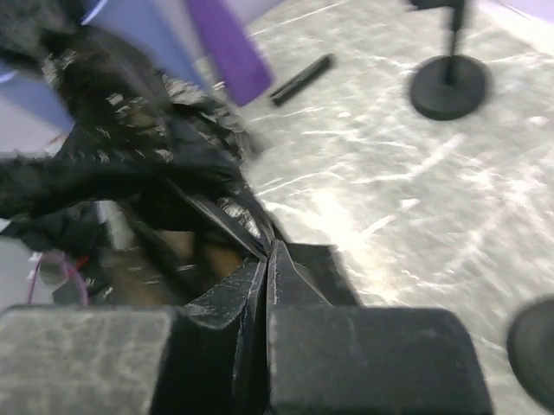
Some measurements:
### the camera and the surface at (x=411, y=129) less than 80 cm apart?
yes

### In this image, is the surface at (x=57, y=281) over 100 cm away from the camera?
no

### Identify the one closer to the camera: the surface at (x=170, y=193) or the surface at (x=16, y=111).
the surface at (x=170, y=193)

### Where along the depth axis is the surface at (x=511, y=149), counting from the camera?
roughly 43.0 cm

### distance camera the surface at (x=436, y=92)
roughly 47.8 cm

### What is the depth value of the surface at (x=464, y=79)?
roughly 47.2 cm

